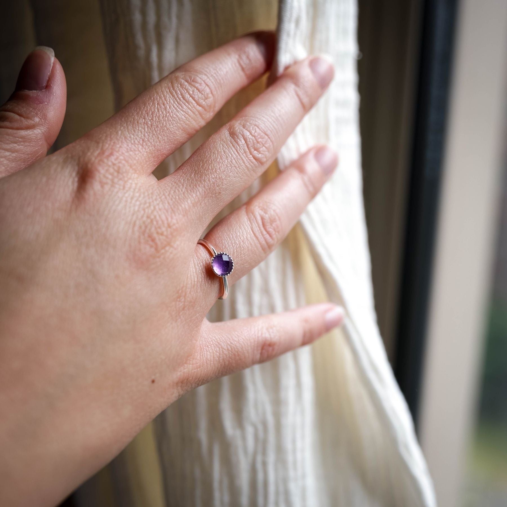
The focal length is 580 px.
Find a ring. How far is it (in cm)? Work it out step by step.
Pixel: (219, 266)
Endpoints: (205, 239), (226, 296)
Size in pixels = sqrt((226 - 205)^2 + (296 - 239)^2) = 61 px
Physical size: about 2.0 cm
Distance from the camera = focal length * physical size / size in pixels = 580 * 2.0 / 61 = 19.0 cm
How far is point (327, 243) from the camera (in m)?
0.208
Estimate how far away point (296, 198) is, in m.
0.204
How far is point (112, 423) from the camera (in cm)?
18.3
